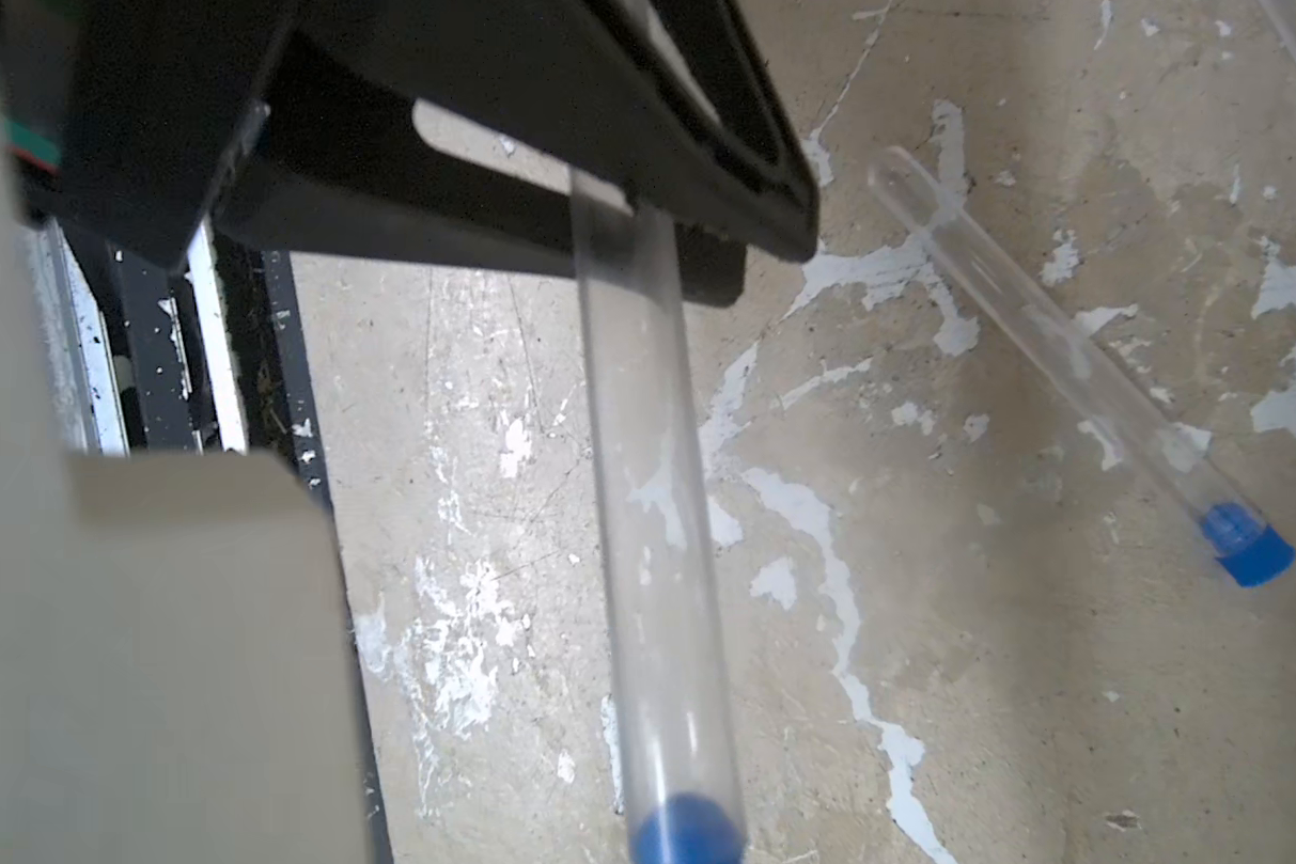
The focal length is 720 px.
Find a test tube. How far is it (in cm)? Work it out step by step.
Position in the image: (1089, 379)
Opposite edges: (879, 156), (1276, 576)
Span in pixels = sqrt((1276 - 879)**2 + (576 - 156)**2) = 578 px
Real span ~ 16.2 cm
Distance = focal length * real span / span in pixels = 720 * 16.2 / 578 = 20.2 cm
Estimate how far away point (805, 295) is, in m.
0.230
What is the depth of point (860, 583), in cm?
23.4
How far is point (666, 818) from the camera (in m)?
0.086
